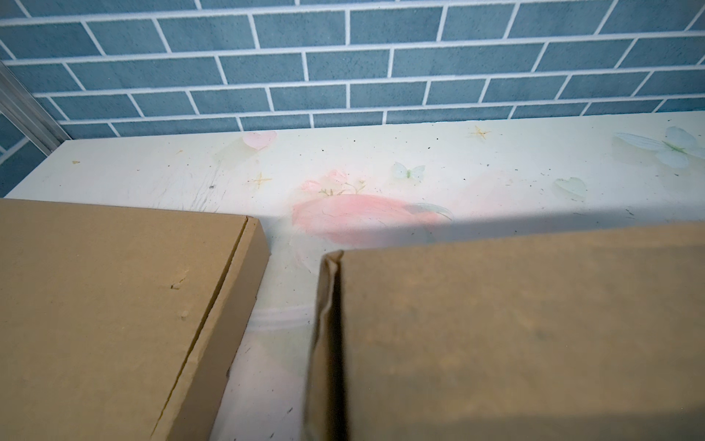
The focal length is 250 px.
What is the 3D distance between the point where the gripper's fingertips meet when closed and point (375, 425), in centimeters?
5.6

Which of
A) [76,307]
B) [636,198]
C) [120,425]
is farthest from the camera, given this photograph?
[636,198]

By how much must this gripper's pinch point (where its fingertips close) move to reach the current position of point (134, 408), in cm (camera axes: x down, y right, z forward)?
(3.5, -11.5, 4.2)

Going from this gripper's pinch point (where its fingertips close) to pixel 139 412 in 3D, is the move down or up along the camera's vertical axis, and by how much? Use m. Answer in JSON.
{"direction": "down", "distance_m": 0.037}

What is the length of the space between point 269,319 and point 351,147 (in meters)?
0.25

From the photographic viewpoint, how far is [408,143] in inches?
14.33

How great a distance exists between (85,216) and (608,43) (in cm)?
66.7

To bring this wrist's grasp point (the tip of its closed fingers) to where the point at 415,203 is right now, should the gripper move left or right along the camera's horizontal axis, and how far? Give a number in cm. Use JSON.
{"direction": "right", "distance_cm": 8.8}

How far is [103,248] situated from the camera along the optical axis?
7.89 inches

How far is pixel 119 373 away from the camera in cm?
14.7

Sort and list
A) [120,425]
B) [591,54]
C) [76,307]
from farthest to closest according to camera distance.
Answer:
[591,54] → [76,307] → [120,425]

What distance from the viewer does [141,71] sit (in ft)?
1.20

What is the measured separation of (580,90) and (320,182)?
45.1 cm

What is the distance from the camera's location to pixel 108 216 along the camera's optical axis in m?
0.22

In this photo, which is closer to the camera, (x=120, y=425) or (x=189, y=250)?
(x=120, y=425)

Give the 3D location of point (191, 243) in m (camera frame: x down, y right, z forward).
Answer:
(0.002, -0.123, 0.201)

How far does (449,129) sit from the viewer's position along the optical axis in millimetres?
383

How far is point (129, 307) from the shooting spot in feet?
0.56

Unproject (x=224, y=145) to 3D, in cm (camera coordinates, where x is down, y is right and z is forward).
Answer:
(-13.5, -18.0, 37.5)

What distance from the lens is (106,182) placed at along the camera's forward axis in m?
0.34

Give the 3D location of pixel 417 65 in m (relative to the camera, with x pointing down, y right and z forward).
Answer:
(-0.244, 0.112, 0.369)

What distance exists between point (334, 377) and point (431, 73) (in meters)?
0.41

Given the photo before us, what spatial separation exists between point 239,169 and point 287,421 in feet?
0.94

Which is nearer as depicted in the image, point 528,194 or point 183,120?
point 528,194

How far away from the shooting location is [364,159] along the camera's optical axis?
13.60 inches

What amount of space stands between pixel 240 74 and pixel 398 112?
0.26 meters

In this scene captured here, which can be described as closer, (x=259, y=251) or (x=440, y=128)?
(x=259, y=251)
